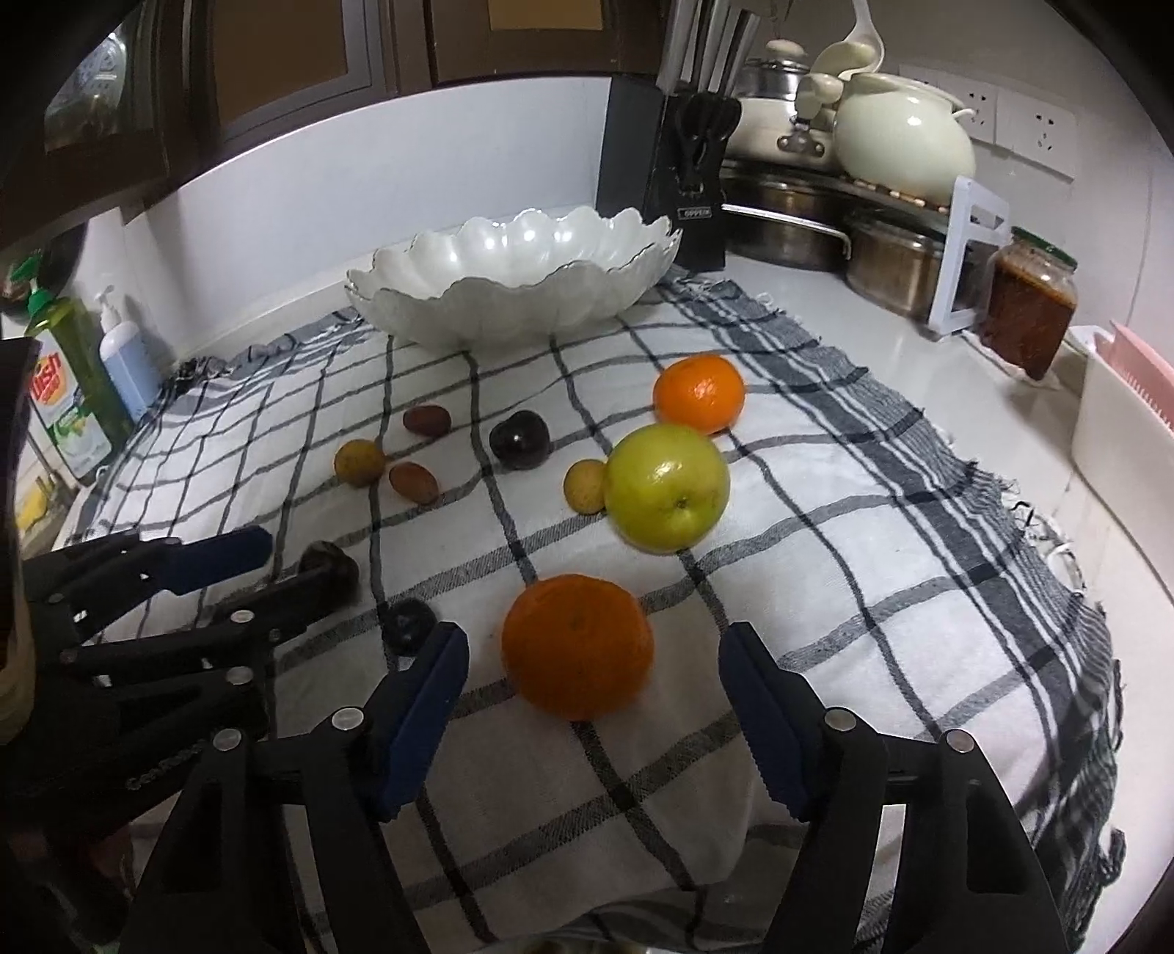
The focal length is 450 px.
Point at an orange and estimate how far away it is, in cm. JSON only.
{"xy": [577, 637], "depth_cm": 11.9}
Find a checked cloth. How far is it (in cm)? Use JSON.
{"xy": [878, 561], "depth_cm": 16.2}
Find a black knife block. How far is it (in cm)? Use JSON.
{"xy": [642, 160], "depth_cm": 34.4}
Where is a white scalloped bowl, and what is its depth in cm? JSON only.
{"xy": [470, 293], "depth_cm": 23.8}
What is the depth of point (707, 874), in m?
0.093
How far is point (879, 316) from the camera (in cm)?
35.9
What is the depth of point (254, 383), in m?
0.342
